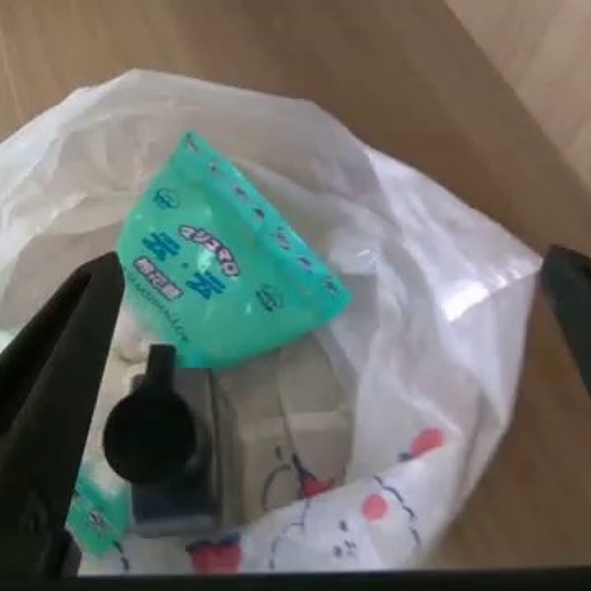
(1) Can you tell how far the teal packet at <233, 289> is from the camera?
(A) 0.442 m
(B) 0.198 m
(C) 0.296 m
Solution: (C) 0.296 m
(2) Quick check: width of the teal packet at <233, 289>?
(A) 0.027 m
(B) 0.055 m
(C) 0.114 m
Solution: (C) 0.114 m
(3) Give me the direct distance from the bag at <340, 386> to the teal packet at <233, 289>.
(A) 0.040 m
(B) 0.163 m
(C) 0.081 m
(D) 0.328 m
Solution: (C) 0.081 m
